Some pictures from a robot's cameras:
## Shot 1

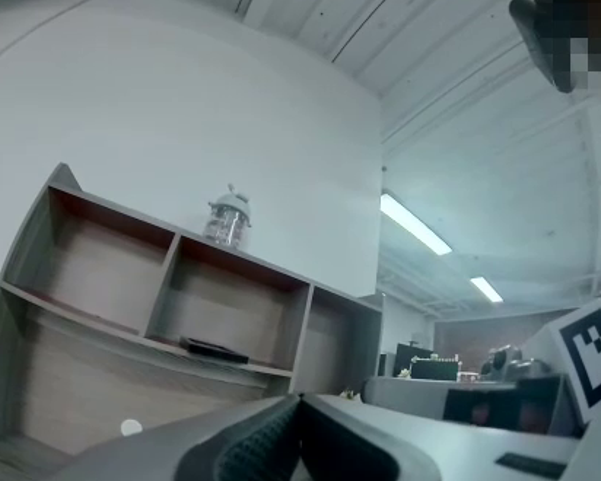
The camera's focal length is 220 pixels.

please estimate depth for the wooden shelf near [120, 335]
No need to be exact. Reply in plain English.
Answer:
The depth is 0.3 metres.
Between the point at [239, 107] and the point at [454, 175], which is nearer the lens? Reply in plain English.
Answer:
The point at [239, 107] is closer.
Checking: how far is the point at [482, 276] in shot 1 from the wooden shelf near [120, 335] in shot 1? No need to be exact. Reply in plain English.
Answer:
Around 3.6 metres.
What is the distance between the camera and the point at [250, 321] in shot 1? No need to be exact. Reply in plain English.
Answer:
0.5 metres from the camera.
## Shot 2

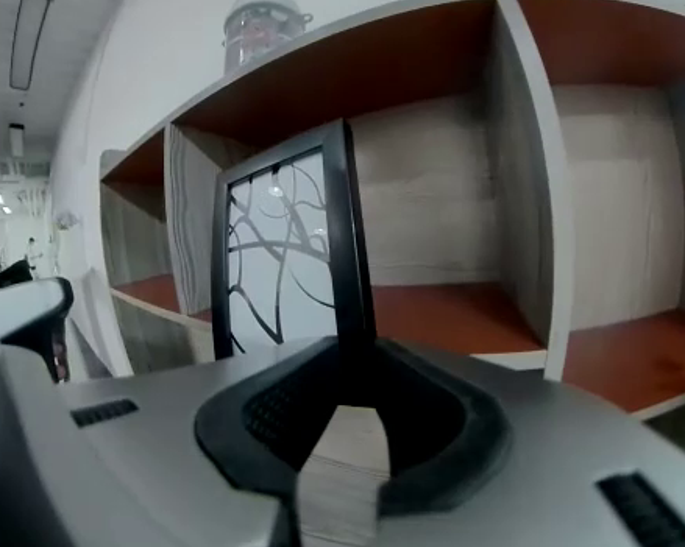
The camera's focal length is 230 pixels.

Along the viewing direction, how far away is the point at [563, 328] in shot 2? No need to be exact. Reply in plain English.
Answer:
0.1 metres or so.
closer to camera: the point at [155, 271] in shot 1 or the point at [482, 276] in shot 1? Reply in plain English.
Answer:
Should be the point at [155, 271] in shot 1.
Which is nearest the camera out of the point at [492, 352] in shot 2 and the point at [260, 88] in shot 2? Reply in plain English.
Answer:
The point at [492, 352] in shot 2 is closer.
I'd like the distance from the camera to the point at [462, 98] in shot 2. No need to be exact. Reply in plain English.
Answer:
Somewhere near 0.2 metres.
